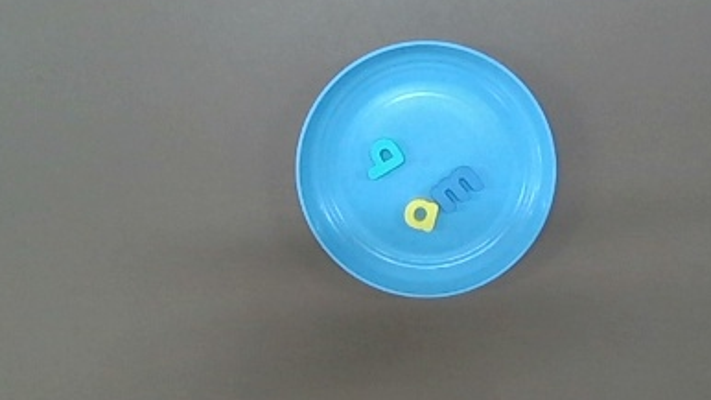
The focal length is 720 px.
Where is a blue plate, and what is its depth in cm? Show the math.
Location: (431, 124)
Opposite edges: (297, 169), (555, 169)
Span in pixels = 555 - 297 = 258 px
Real span: about 19.6 cm
Depth = focal length * real span / span in pixels = 720 * 19.6 / 258 = 54.7 cm
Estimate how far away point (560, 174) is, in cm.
56.6
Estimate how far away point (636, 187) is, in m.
0.567
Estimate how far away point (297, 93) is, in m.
0.562
